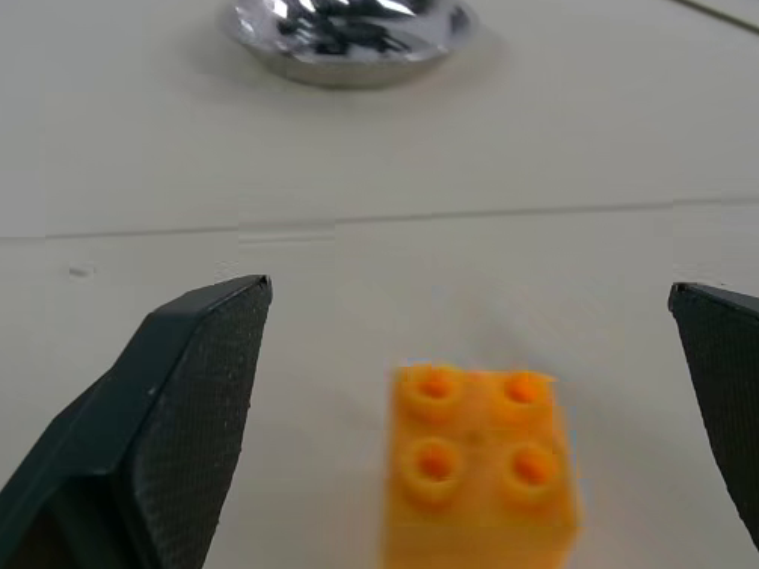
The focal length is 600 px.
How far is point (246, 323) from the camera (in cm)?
9.1
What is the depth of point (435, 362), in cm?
16.1
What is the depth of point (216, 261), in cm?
20.3
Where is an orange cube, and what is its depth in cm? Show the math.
Pixel: (477, 504)
Endpoints: (387, 488), (577, 502)
Span in the image = sqrt((577 - 387)**2 + (502 - 488)**2) = 191 px
Physical span ~ 3.5 cm
Distance from the camera = focal length * physical span / span in the image = 600 * 3.5 / 191 = 11.0 cm
